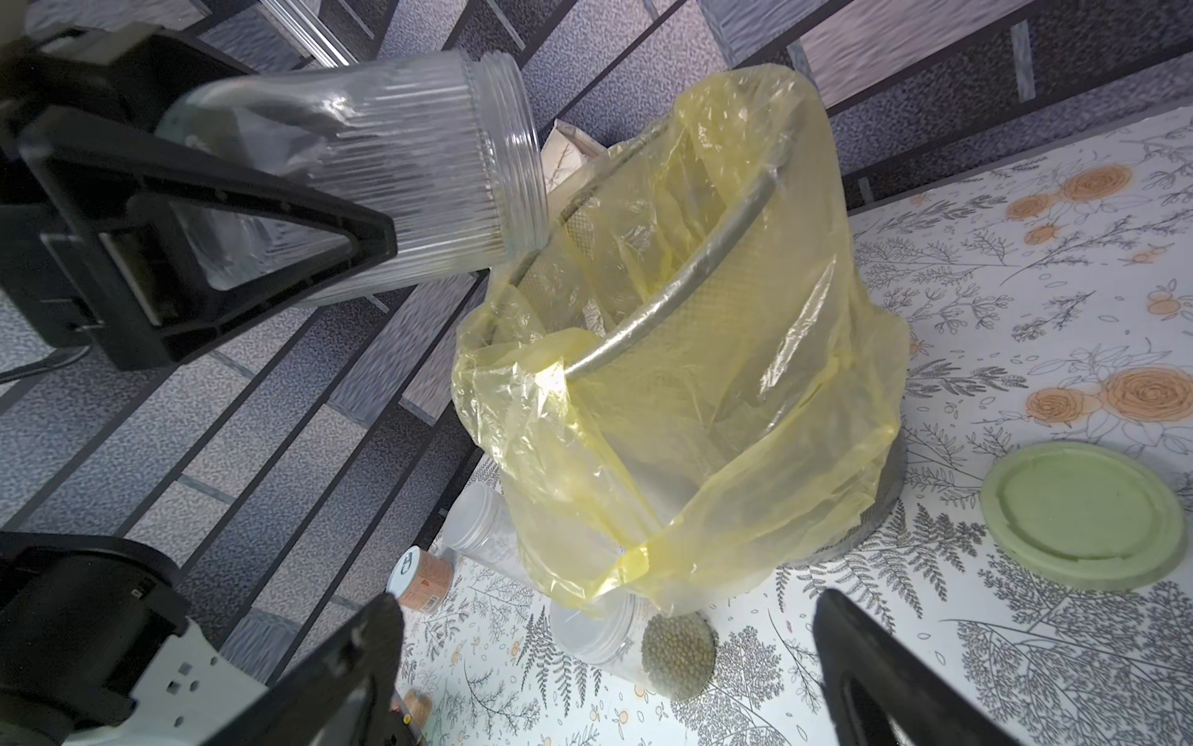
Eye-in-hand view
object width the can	9 centimeters
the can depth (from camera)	61 centimeters
